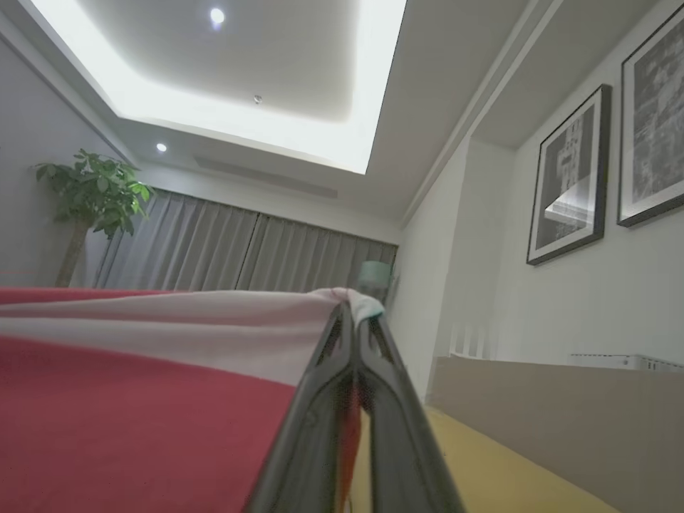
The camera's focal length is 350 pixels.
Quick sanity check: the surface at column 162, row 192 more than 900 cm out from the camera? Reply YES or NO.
NO
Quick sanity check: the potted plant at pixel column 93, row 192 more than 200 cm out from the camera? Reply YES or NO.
YES
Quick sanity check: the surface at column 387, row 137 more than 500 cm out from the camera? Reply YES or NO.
NO
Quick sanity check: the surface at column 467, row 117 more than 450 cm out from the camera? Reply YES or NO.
NO
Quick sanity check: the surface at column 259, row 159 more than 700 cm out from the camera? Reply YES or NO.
NO
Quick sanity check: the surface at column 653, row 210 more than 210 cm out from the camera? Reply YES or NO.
NO
